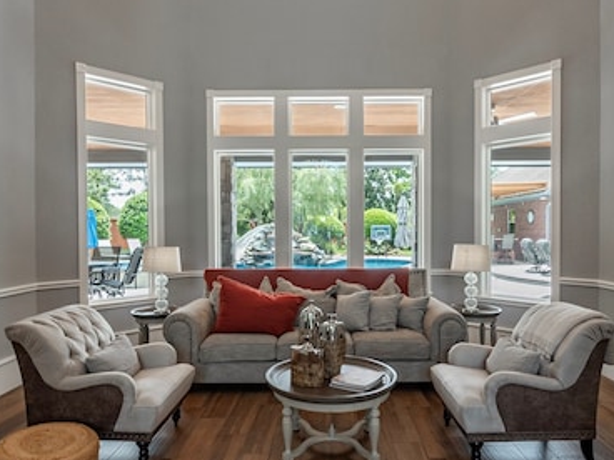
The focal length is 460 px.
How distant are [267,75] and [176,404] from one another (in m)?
4.10

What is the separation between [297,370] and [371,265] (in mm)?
3145

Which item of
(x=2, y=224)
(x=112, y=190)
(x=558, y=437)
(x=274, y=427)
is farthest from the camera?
(x=112, y=190)

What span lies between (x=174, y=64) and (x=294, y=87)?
1.47 metres

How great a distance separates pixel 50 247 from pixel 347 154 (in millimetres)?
3509

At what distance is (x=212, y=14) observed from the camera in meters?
5.73

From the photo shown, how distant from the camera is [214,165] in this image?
5.82 m

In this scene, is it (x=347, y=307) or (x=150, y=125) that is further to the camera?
(x=150, y=125)

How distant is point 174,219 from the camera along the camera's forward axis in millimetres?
5595

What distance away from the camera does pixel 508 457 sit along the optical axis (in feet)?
9.29

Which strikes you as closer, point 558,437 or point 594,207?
point 558,437

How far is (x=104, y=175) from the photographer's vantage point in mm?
5252

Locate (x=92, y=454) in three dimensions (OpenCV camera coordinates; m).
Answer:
(-1.12, 1.18, 2.40)

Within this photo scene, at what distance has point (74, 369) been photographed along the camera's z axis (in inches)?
109

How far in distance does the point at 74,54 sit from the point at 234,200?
91.8 inches

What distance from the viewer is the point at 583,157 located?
4711 millimetres

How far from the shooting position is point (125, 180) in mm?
5394

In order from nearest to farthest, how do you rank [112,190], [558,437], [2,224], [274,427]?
[558,437] → [274,427] → [2,224] → [112,190]

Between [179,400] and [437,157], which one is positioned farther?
[437,157]

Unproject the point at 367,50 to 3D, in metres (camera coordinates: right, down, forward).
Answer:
(0.76, -2.21, 5.74)

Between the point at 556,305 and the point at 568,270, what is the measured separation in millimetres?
1954

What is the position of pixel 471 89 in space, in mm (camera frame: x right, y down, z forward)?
(1969, -1683, 5536)

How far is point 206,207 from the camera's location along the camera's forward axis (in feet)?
18.8
